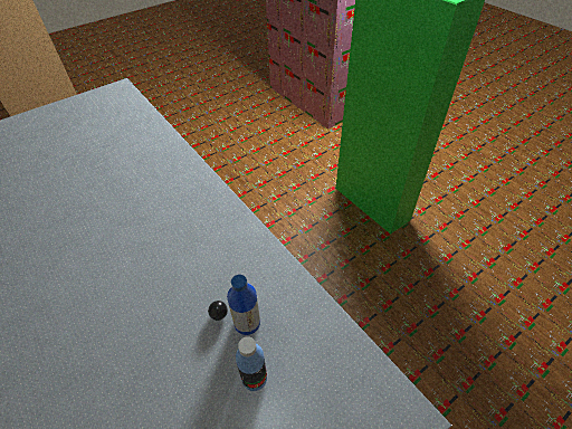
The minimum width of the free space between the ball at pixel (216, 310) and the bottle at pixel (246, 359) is 116 millimetres.
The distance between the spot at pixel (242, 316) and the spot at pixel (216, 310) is 87 millimetres.
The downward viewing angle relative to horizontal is 48°.
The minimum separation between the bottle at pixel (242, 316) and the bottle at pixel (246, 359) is 67 millimetres.
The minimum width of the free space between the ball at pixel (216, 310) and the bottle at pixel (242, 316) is 16 millimetres.
